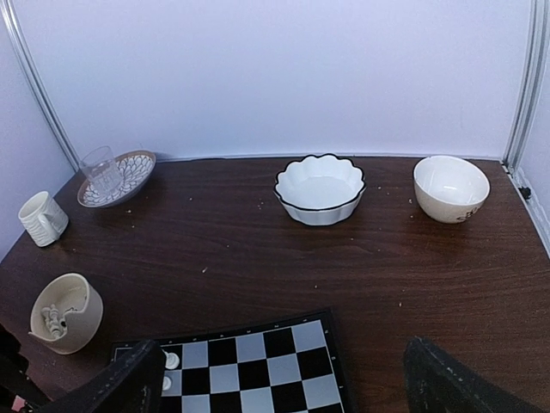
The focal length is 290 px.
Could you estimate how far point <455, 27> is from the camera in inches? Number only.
14.8
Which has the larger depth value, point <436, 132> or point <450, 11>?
point <436, 132>
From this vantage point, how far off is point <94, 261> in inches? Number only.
17.5
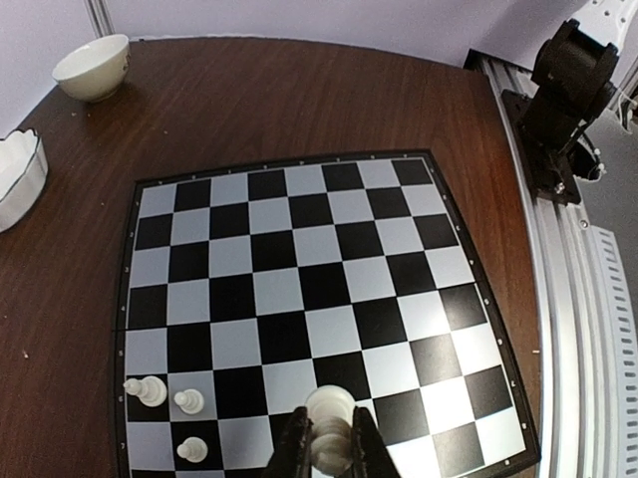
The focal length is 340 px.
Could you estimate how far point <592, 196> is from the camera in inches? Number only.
12.2
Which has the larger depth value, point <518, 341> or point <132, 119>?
point <132, 119>
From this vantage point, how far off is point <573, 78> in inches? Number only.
9.3
